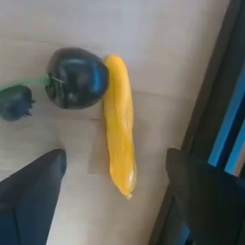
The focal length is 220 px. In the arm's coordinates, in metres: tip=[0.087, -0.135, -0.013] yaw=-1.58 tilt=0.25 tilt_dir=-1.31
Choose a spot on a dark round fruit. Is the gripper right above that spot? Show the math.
Dark round fruit: at (77, 78)
Going straight down, the gripper lands at: (118, 158)
Offset right in the image: about -0.020 m
Offset up in the image: about 0.041 m
Image right, in the arm's axes = (cos(yaw), sin(yaw)) = (cos(-1.58), sin(-1.58)) = (-0.009, -1.000)
Image up, in the arm's axes = (-sin(yaw), cos(yaw)) = (1.000, -0.009)
Move = offset right * image right + offset up * image up = -0.020 * (-0.009, -1.000) + 0.041 * (1.000, -0.009) = (0.041, 0.020) m
Target = tip + move = (0.087, -0.135) + (0.041, 0.020) = (0.128, -0.115) m
Length of the move = sqrt(0.041^2 + 0.020^2) = 0.046 m
Lined up (within 0.02 m)? 0.046 >= 0.02, so no
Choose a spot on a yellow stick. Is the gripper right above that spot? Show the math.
Yellow stick: at (120, 122)
Going straight down, the gripper lands at: (118, 158)
Offset right in the image: about 0.001 m
Offset up in the image: about 0.019 m
Image right, in the arm's axes = (cos(yaw), sin(yaw)) = (cos(-1.58), sin(-1.58)) = (-0.009, -1.000)
Image up, in the arm's axes = (-sin(yaw), cos(yaw)) = (1.000, -0.009)
Move = offset right * image right + offset up * image up = 0.001 * (-0.009, -1.000) + 0.019 * (1.000, -0.009) = (0.019, -0.001) m
Target = tip + move = (0.087, -0.135) + (0.019, -0.001) = (0.106, -0.136) m
Length of the move = sqrt(0.019^2 + (-0.001)^2) = 0.019 m
Lined up (within 0.02 m)? 0.019 < 0.02, so yes
